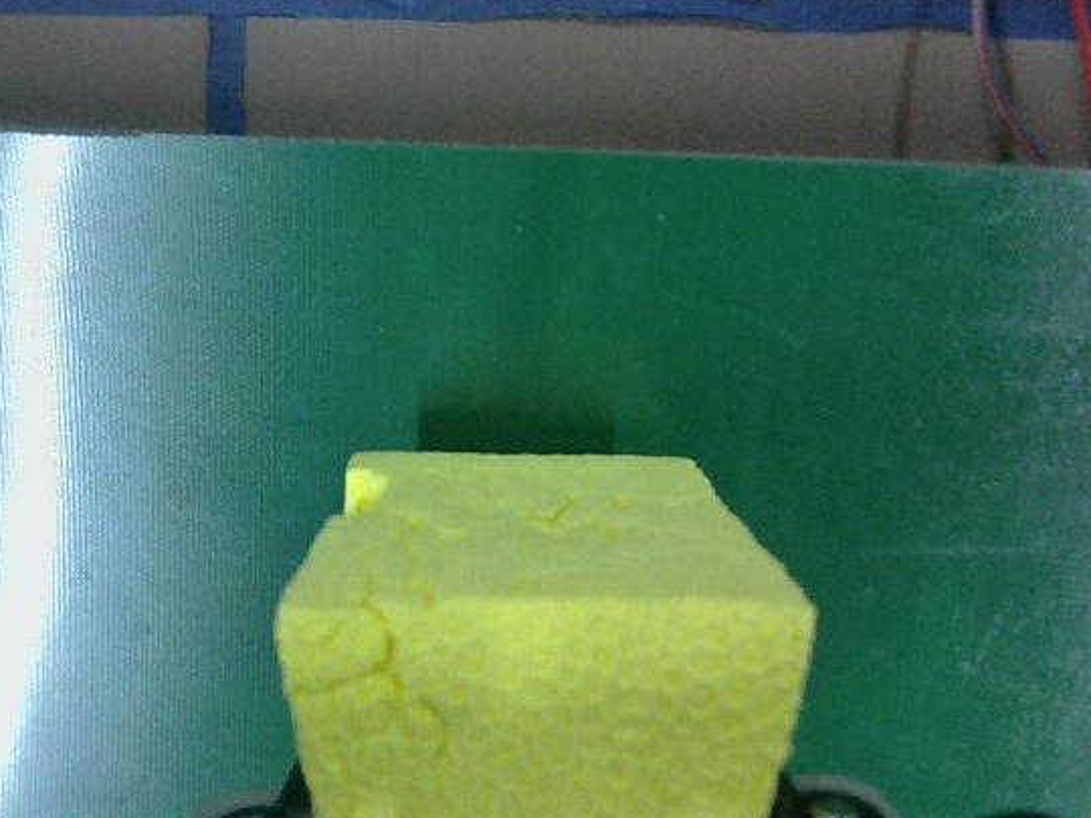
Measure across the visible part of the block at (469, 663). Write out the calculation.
True size ~ 6.2 cm
Edges: (279, 663), (809, 663)
Size in the image = 809 - 279 = 530 px
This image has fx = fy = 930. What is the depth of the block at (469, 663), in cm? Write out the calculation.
Depth = focal length * true size / size in the image = 930 * 6.2 / 530 = 10.9 cm
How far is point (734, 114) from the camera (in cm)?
23.2
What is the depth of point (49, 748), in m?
0.196
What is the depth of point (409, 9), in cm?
23.2
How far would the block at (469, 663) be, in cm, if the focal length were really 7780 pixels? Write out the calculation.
Depth = focal length * true size / size in the image = 7780 * 6.2 / 530 = 91.0 cm
